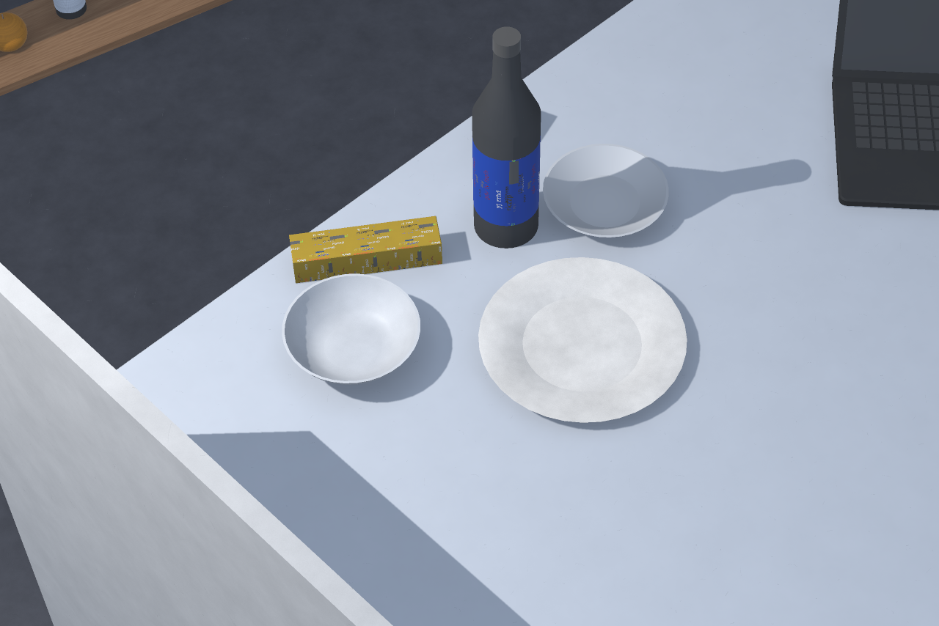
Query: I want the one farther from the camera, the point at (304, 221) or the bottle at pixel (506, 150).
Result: point at (304, 221)
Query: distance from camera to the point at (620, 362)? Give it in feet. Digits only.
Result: 6.9
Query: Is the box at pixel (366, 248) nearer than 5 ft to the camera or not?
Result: no
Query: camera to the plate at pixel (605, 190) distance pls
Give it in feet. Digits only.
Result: 7.5
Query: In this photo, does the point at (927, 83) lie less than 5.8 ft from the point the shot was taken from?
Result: no
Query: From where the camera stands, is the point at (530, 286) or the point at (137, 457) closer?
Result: point at (137, 457)
